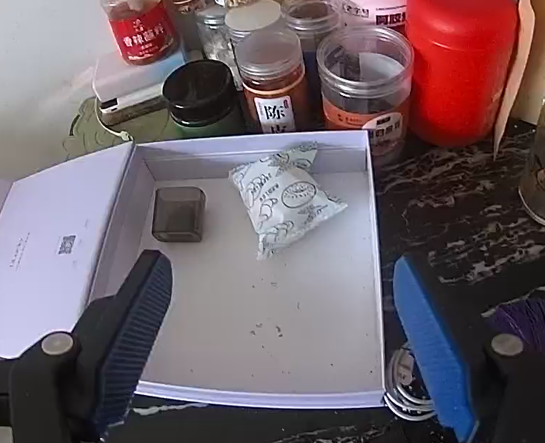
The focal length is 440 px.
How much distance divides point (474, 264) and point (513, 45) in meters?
0.219

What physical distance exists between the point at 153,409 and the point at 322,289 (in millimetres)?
197

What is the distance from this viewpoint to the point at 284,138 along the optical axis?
439mm

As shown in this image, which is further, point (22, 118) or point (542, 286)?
point (22, 118)

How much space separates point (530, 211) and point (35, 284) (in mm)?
514

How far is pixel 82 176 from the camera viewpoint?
0.471 m

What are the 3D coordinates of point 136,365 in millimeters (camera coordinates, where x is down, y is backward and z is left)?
(33, -93, 30)

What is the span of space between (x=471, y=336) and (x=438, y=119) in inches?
15.81

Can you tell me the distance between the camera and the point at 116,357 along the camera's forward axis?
83mm

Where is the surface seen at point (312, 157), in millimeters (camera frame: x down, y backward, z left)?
(-65, -444, -41)

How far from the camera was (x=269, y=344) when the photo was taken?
396 mm

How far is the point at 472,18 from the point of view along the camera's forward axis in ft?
1.098

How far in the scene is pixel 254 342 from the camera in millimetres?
399

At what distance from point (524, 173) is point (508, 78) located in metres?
0.103

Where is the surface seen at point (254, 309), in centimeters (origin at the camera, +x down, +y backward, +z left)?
(8.4, -41.4, 1.7)

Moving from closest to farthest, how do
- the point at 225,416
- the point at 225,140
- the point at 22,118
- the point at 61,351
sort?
the point at 61,351
the point at 225,416
the point at 225,140
the point at 22,118

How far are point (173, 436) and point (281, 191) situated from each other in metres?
0.253

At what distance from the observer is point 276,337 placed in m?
0.397

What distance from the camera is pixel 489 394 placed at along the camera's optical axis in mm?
71

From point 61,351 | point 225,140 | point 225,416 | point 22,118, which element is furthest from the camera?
point 22,118

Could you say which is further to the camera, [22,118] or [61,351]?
[22,118]

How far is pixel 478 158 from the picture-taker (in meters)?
0.459
